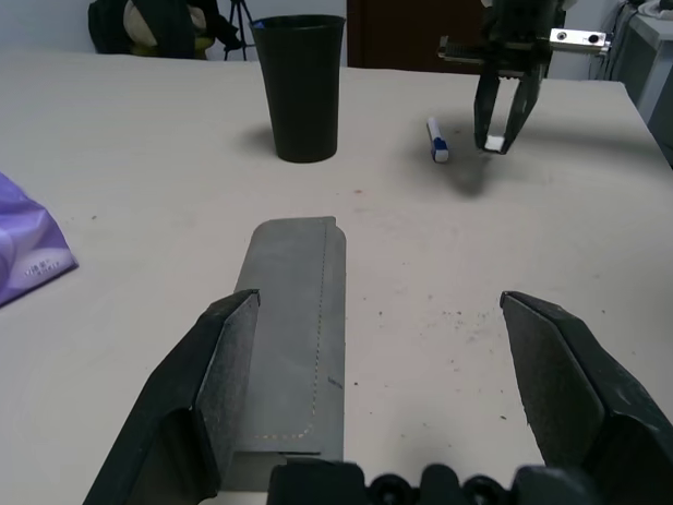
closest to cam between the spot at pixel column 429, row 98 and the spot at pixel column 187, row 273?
spot at pixel column 187, row 273
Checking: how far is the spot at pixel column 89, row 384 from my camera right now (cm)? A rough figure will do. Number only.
21
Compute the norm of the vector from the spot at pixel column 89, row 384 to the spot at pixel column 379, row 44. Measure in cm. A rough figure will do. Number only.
243
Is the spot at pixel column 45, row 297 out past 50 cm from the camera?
No
